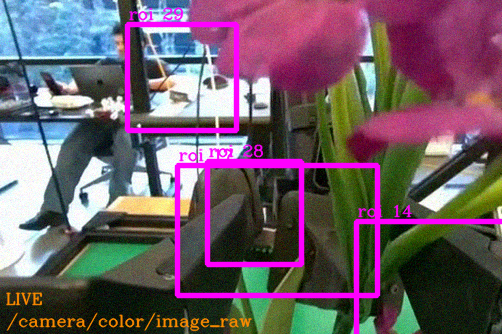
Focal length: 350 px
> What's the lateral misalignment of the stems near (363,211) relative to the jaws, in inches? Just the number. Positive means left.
-0.5
